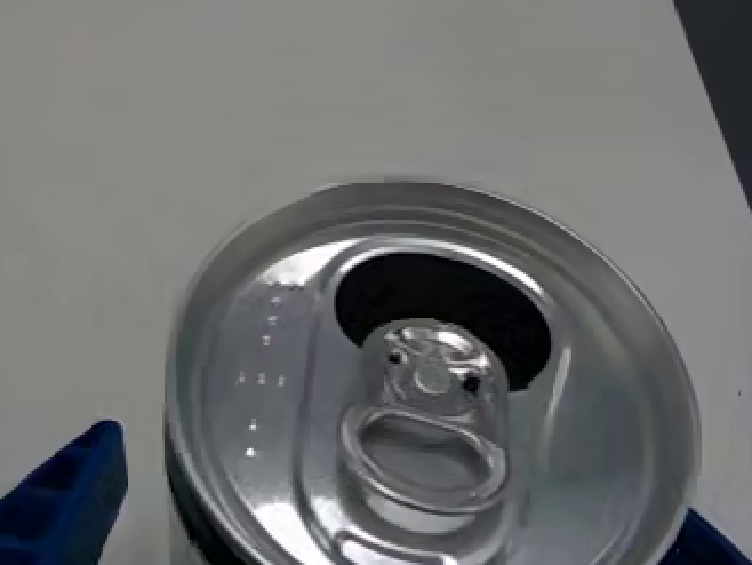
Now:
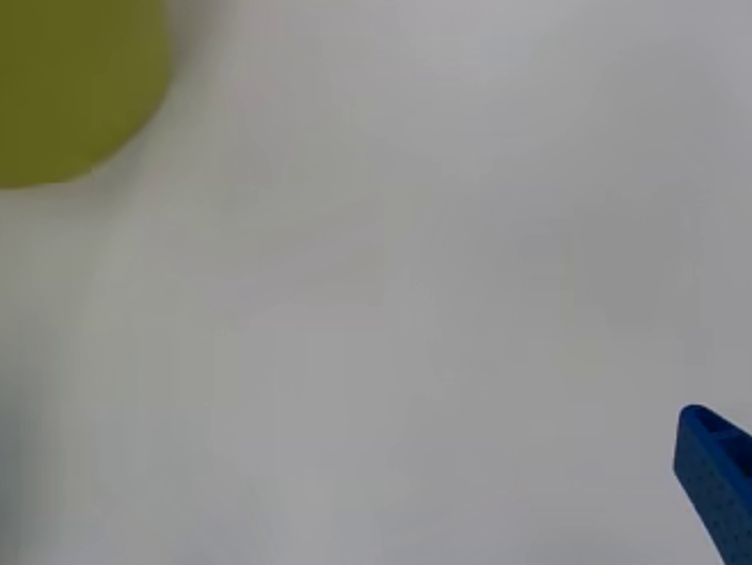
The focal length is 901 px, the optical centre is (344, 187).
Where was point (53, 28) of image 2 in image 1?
out of view
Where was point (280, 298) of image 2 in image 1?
out of view
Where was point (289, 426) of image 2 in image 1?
out of view
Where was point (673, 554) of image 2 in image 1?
[195, 137]
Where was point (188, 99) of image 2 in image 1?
out of view
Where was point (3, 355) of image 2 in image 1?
out of view
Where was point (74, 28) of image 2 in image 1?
out of view
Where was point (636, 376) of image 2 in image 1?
out of view
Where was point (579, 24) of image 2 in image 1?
out of view
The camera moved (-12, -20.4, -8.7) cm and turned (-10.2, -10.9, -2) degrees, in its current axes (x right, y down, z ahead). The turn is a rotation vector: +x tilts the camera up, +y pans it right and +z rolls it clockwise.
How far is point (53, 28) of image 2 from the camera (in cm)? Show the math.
Same point in image 1: out of view, so can't triangulate
Depth by eye ≈ 36.2 cm
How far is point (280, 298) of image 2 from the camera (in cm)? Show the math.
Same point in image 1: out of view, so can't triangulate
Depth by eye ≈ 41.2 cm
